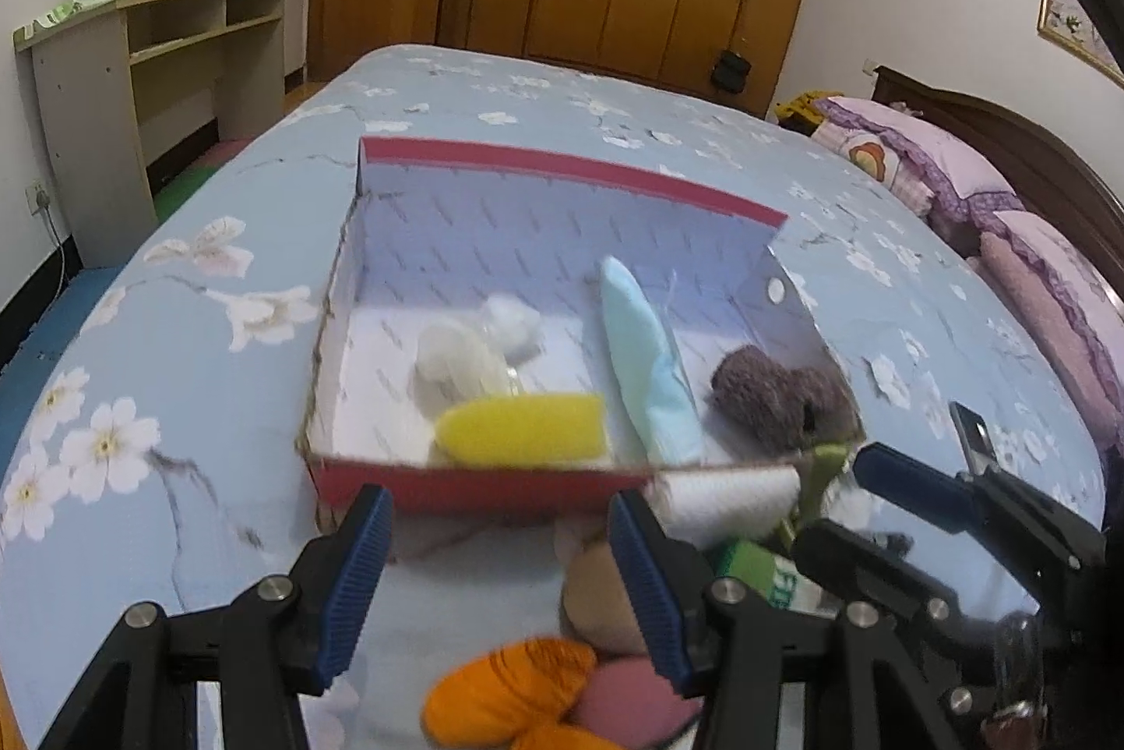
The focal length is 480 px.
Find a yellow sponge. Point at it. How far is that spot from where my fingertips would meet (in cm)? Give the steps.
Where the fingertips would meet: pixel (496, 497), depth ≈ 13.1 cm
Yellow sponge: pixel (532, 429), depth ≈ 15.8 cm
Ahead = object depth − fingertip depth = 15.8 − 13.1 = 2.7 cm
Right of the fingertips ≈ 1.2 cm
Down from the fingertips ≈ -1.6 cm
Distance = √(ahead² + right² + down²) = √(2.7² + 1.2² + (-1.6)²) = 3.4 cm
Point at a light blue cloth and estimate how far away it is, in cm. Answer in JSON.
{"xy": [657, 401], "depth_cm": 19.9}
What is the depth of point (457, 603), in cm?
17.4
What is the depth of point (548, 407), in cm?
16.0
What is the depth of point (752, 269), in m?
0.308
